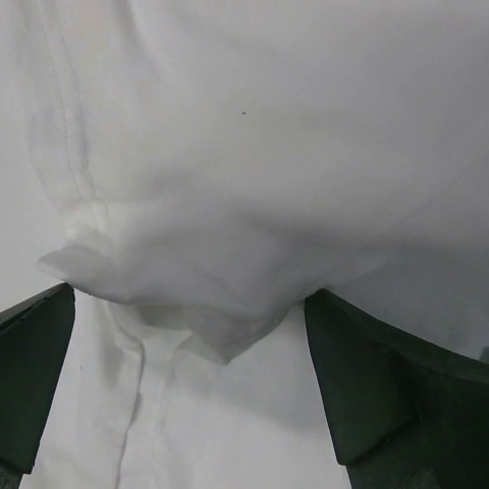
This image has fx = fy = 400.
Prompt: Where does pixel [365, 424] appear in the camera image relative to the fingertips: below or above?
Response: In the camera image, pixel [365, 424] is below the fingertips.

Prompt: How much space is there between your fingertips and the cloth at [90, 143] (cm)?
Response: Close to 6.9 centimeters.

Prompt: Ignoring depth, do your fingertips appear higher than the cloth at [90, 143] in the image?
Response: No.

